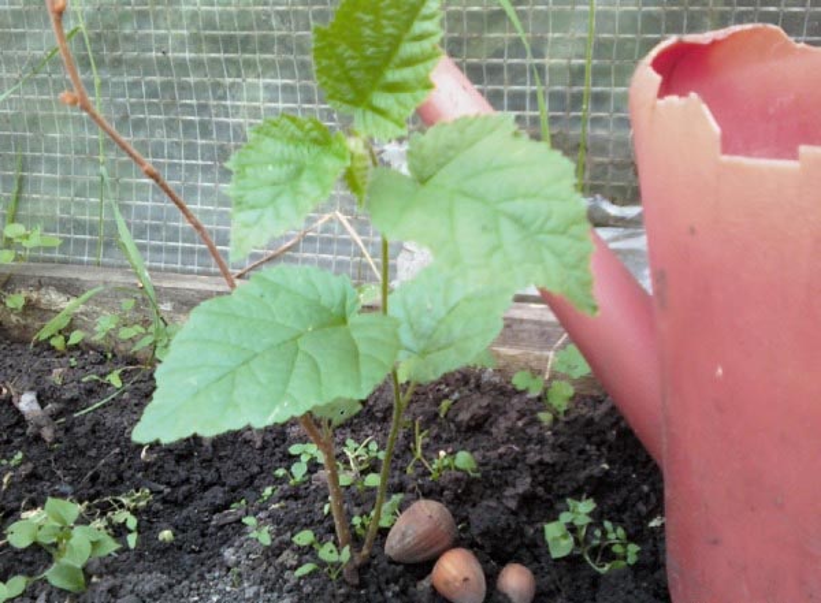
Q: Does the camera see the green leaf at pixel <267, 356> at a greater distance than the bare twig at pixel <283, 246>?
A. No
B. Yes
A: A
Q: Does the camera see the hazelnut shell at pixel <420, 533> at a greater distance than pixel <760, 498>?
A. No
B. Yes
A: B
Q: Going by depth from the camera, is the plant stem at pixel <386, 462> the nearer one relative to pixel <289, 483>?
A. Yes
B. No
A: A
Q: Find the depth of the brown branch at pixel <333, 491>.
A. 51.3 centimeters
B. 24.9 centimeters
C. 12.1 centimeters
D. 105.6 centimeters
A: A
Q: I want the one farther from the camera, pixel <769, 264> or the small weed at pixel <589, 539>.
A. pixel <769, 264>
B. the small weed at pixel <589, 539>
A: B
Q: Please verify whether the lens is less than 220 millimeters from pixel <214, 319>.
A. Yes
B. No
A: B
